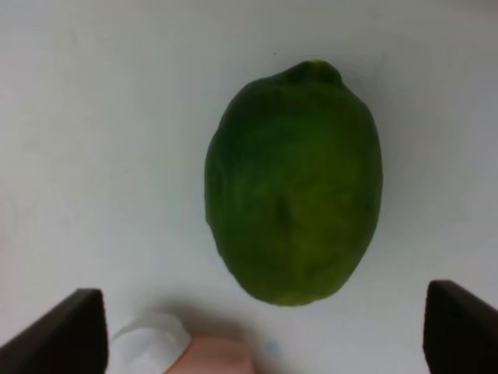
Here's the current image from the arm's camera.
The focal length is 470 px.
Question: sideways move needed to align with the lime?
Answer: right: 0.012 metres

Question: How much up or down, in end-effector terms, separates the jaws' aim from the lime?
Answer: up: 0.016 metres

